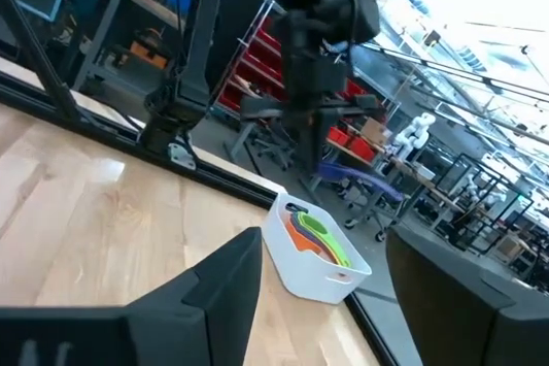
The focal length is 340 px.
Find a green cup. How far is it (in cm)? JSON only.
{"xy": [320, 227], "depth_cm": 60.2}
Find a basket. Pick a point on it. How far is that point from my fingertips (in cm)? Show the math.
Where the fingertips would meet: at (323, 239), depth ~ 10.9 cm
Basket: at (305, 275), depth ~ 49.5 cm
Ahead = object depth - fingertip depth = 49.5 - 10.9 = 38.6 cm
Right of the fingertips ~ 1.1 cm
Down from the fingertips ~ 12.0 cm
Distance = sqrt(ahead**2 + right**2 + down**2) = sqrt(38.6**2 + 1.1**2 + 12.0**2) = 40.4 cm
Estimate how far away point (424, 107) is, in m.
5.291
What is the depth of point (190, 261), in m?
0.433
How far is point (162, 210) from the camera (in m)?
0.493
